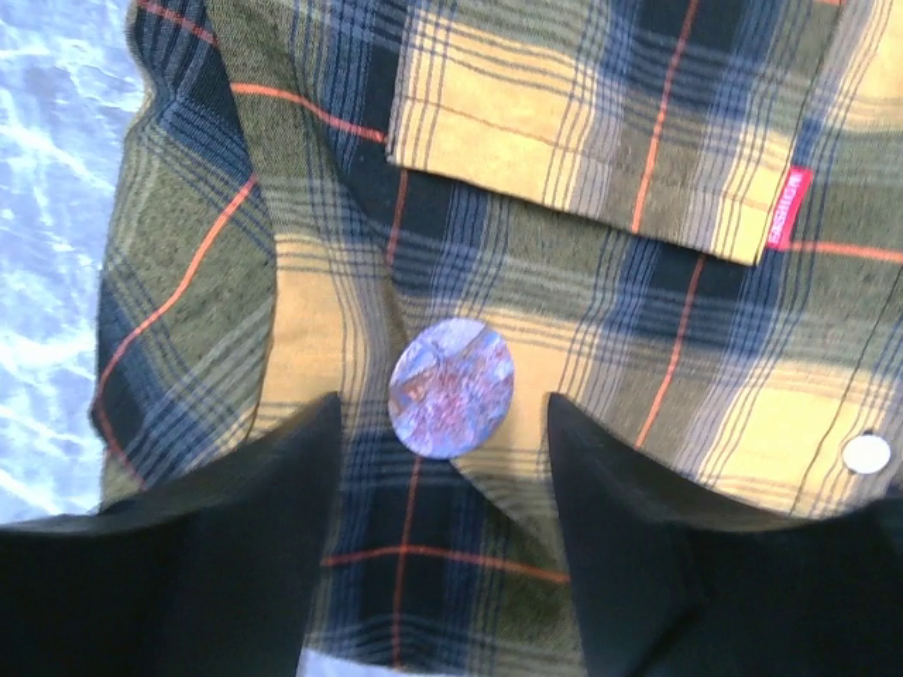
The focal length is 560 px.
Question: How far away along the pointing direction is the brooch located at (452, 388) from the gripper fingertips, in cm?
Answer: 1.3 cm along the approach axis.

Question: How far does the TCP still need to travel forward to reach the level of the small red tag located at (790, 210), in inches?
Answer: 2.3 in more.

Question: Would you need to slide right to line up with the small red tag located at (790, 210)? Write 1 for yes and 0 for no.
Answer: 1

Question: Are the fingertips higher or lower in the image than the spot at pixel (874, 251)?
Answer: In the image, the fingertips appear lower than the spot at pixel (874, 251).

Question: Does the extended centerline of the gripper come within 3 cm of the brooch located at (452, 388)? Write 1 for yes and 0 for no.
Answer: 1

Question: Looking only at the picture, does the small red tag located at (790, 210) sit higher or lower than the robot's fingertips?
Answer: In the picture, the small red tag located at (790, 210) appears higher than the robot's fingertips.

